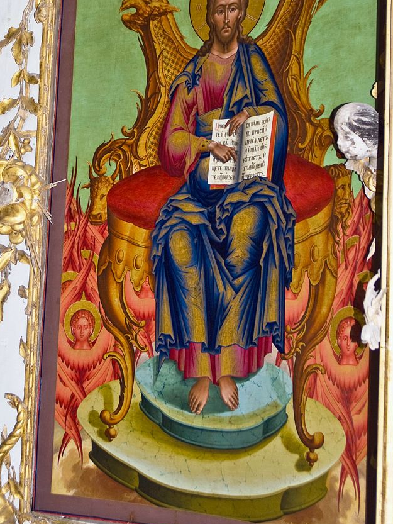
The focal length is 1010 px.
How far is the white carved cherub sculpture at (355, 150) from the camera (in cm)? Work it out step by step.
Opposite edges: (369, 104), (369, 199)
Actual size: about 33.9 cm
Size in pixels = 199 - 104 = 95 px
Depth = focal length * actual size / size in pixels = 1010 * 33.9 / 95 = 360.4 cm
